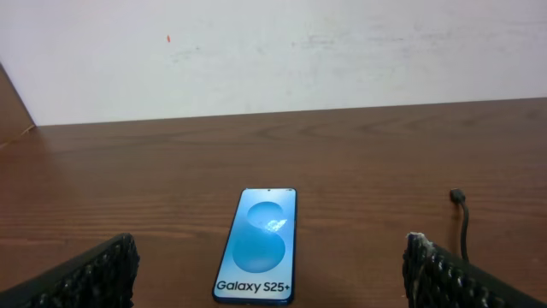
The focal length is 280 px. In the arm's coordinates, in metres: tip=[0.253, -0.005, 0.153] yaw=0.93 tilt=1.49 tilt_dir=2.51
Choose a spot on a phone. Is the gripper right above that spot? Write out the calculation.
Phone: at (256, 245)
Spot straight below the gripper: below the image
Gap right in the image ≈ -0.029 m
Gap up in the image ≈ 0.141 m
Image right, in the arm's axes = (cos(yaw), sin(yaw)) = (cos(0.93), sin(0.93)) = (0.598, 0.802)
Image up, in the arm's axes = (-sin(yaw), cos(yaw)) = (-0.802, 0.598)
Move = gap right × image right + gap up × image up = -0.029 × (0.598, 0.802) + 0.141 × (-0.802, 0.598) = (-0.130, 0.061) m
New position = tip + move = (0.253, -0.005) + (-0.130, 0.061) = (0.123, 0.056) m
Distance to move = √((-0.130)² + 0.061²) = 0.144 m
Lined up (within 0.02 m)? 0.144 ≥ 0.02, so no
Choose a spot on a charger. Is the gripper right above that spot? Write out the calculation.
Charger: at (456, 198)
Spot straight below the gripper: below the image
Gap right in the image ≈ 0.218 m
Gap up in the image ≈ 0.206 m
Image right, in the arm's axes = (cos(yaw), sin(yaw)) = (cos(0.93), sin(0.93)) = (0.598, 0.802)
Image up, in the arm's axes = (-sin(yaw), cos(yaw)) = (-0.802, 0.598)
Move = gap right × image right + gap up × image up = 0.218 × (0.598, 0.802) + 0.206 × (-0.802, 0.598) = (-0.035, 0.298) m
New position = tip + move = (0.253, -0.005) + (-0.035, 0.298) = (0.218, 0.293) m
Distance to move = √((-0.035)² + 0.298²) = 0.300 m
Lined up (within 0.02 m)? 0.300 ≥ 0.02, so no
